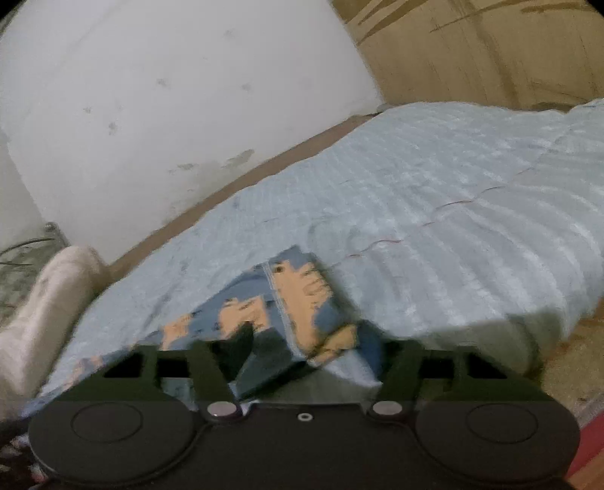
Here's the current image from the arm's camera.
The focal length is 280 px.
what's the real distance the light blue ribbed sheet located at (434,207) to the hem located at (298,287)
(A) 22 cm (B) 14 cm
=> B
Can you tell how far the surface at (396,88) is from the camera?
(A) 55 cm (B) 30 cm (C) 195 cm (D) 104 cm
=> D
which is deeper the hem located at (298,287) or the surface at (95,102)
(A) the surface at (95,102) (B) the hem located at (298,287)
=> A
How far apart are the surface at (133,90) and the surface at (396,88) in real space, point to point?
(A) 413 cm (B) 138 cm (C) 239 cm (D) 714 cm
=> B
